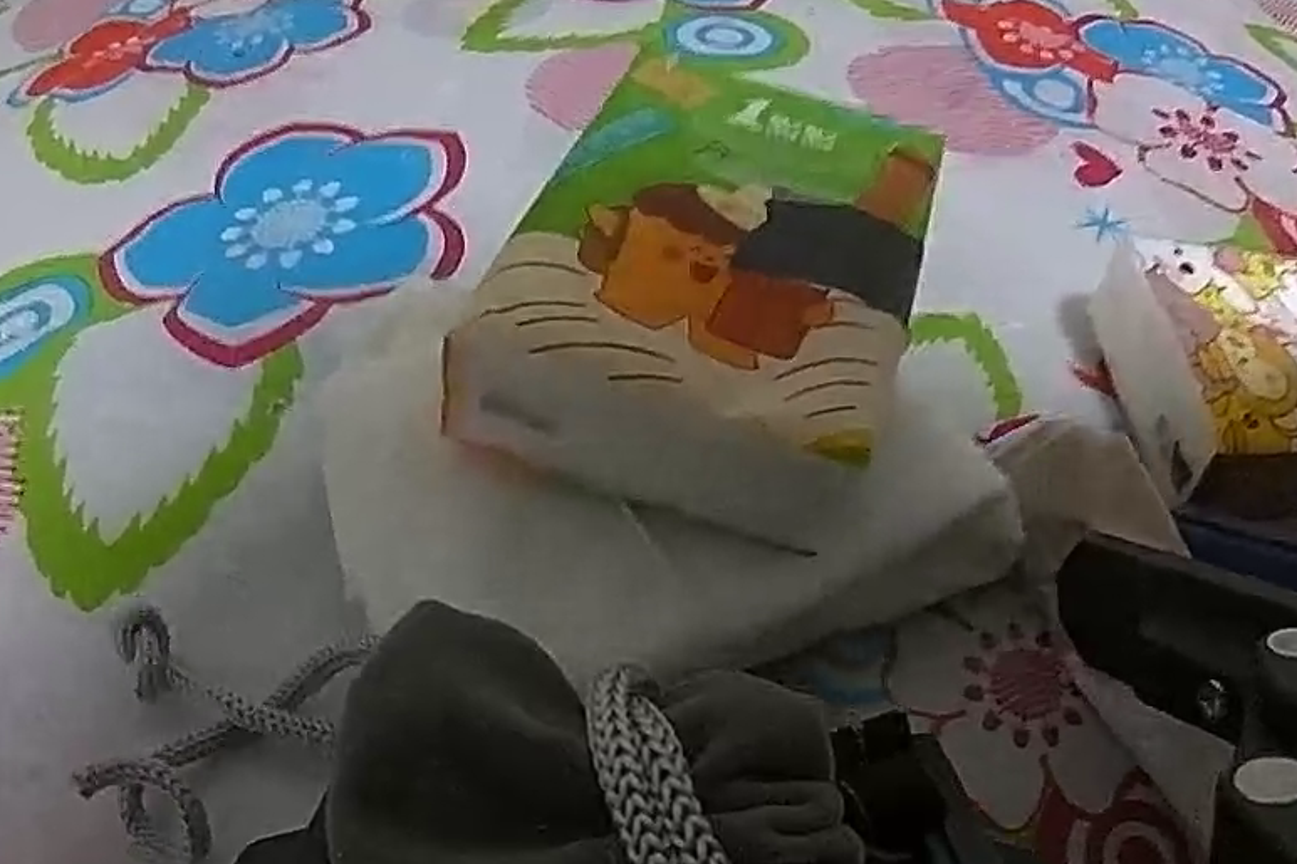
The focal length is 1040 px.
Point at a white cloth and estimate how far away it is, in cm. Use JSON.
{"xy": [596, 577], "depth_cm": 13.0}
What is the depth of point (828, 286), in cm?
12.6
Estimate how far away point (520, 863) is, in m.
0.083
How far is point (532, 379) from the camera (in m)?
0.119
